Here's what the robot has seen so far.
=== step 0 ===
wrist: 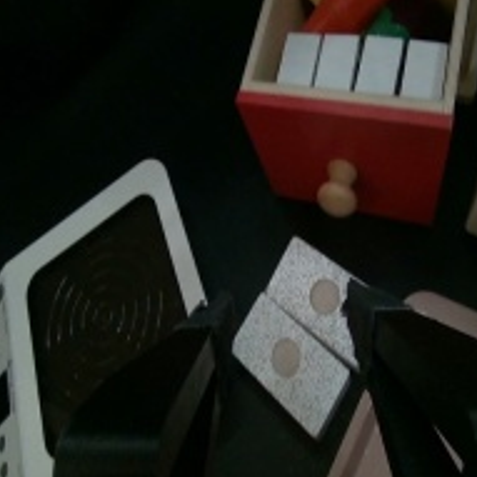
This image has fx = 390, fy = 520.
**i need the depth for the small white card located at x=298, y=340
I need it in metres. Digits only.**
0.240

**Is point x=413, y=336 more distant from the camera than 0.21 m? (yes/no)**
No

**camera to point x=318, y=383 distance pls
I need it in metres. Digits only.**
0.228

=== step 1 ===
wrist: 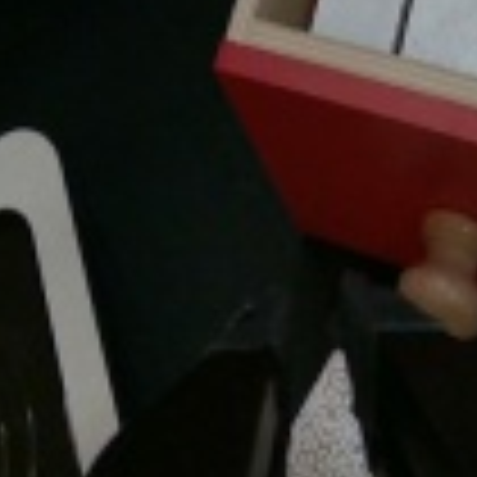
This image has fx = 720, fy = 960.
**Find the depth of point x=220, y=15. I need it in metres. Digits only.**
0.273

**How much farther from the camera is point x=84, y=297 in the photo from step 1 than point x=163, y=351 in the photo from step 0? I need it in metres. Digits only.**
0.140

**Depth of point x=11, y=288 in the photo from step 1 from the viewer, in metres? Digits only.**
0.255

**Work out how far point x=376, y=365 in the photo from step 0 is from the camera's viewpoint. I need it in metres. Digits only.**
0.120

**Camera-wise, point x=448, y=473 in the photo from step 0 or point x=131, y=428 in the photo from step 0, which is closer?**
point x=131, y=428 in the photo from step 0

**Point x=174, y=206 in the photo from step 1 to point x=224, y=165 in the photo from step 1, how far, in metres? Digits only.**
0.021

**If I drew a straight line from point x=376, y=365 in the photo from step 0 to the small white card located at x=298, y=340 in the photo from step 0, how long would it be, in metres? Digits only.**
0.121

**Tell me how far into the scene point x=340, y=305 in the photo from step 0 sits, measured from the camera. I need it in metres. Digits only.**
0.240

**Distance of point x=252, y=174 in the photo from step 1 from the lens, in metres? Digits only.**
0.249

